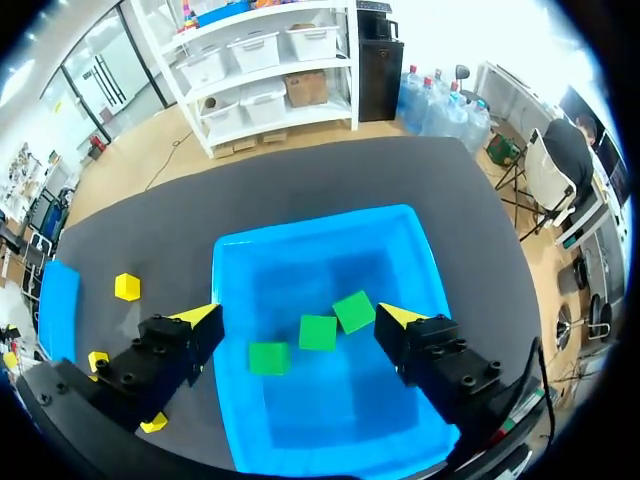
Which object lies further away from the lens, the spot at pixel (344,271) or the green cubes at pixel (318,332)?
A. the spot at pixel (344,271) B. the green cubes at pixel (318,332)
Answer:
A
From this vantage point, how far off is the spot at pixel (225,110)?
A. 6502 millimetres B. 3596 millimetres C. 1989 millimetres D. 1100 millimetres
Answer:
D
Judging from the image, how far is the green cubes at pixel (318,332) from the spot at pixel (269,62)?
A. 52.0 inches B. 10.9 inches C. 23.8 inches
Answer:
A
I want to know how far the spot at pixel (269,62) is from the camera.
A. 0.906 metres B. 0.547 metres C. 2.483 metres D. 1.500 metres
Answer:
A
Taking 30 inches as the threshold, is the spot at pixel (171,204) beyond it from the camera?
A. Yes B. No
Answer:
B
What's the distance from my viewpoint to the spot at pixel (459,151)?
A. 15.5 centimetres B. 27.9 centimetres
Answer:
B
